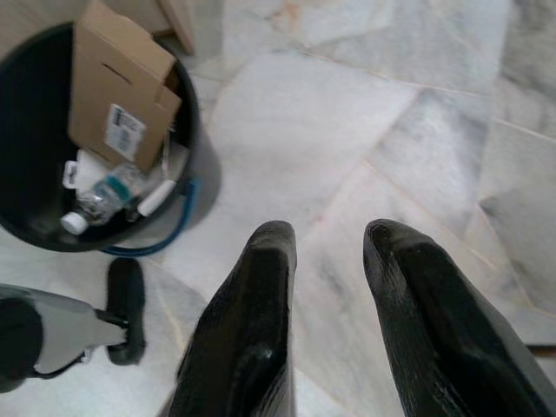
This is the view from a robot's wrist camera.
Operator: What is the distance between the camera and pixel column 433, row 16?
Robot: 69.5cm
Operator: In the actual world, pixel column 244, row 183 is how far from pixel column 291, row 151?
Robot: 11.0cm
Operator: Find the depth of pixel column 244, row 183.
Robot: 68.0cm
Operator: What's the as-the-crow-flies distance from pixel column 52, row 273 to pixel column 90, row 272?
Robot: 7.5cm
Operator: Please estimate how far pixel column 433, row 16 lies from pixel column 360, row 133.
Robot: 27.6cm
Operator: How far is pixel column 360, row 133 from where the picture was taken?
Robot: 68.2cm
